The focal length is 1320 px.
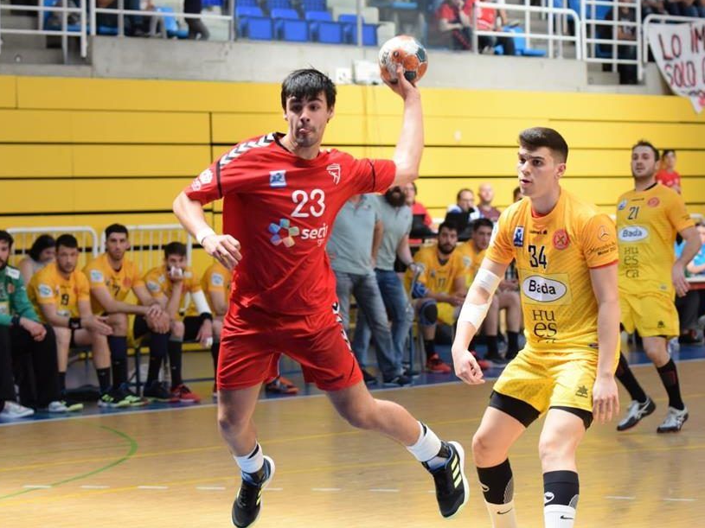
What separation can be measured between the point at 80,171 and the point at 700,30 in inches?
397

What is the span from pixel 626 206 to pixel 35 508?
4718 millimetres

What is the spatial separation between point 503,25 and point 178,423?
33.8 ft

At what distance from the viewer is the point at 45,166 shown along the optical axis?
15.1m

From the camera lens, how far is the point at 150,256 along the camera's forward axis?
48.5 ft

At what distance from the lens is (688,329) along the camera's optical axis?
621 inches

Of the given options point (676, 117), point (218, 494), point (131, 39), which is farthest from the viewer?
point (676, 117)

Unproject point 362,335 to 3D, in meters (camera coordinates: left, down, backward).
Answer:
(-0.09, 0.70, -12.84)

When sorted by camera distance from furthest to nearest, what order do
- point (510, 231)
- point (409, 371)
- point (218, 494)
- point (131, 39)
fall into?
point (131, 39) → point (409, 371) → point (218, 494) → point (510, 231)

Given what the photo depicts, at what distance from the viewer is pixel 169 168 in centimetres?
1596

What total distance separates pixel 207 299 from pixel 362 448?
13.3 ft

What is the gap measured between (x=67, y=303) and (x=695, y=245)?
215 inches

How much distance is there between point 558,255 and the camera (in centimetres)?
531

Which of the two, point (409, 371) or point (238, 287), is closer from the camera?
point (238, 287)

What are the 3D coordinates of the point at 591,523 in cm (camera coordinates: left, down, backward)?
(-116, 127, -644)

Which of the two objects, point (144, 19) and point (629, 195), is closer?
point (629, 195)

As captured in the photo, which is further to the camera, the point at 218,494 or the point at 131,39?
the point at 131,39

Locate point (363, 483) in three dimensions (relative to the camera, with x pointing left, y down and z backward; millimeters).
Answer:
(-66, 1281, -7701)

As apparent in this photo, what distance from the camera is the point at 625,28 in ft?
66.2

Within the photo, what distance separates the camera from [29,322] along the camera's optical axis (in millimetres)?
10909

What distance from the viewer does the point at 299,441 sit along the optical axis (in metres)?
9.42

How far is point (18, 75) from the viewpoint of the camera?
49.0 feet

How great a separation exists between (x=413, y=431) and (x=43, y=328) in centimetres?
576
